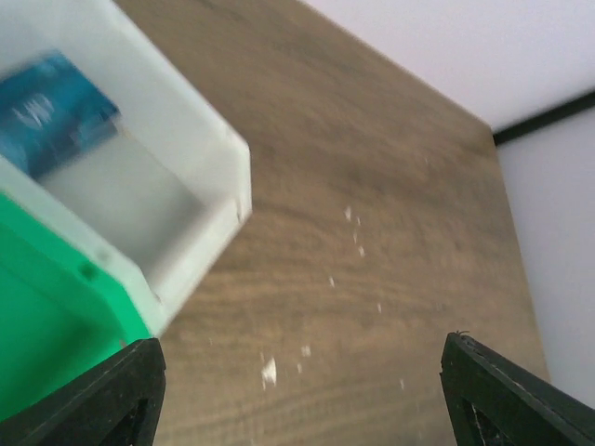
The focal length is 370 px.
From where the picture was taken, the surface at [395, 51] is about 22.7 in away.
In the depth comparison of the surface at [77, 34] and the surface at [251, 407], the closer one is the surface at [77, 34].
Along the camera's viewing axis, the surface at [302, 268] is 13.9 in out.
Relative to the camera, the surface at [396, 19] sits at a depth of 20.2 in.
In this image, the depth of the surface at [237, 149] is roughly 9.5 in.
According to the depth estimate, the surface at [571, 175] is 28.4 in from the camera.
